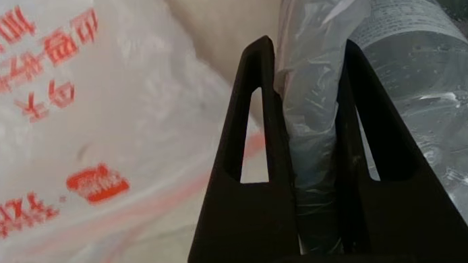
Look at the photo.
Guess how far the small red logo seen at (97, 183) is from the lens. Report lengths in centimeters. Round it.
34
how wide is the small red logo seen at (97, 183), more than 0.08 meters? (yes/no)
no
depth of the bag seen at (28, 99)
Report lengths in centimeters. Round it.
34
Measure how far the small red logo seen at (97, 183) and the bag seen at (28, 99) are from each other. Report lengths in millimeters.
85
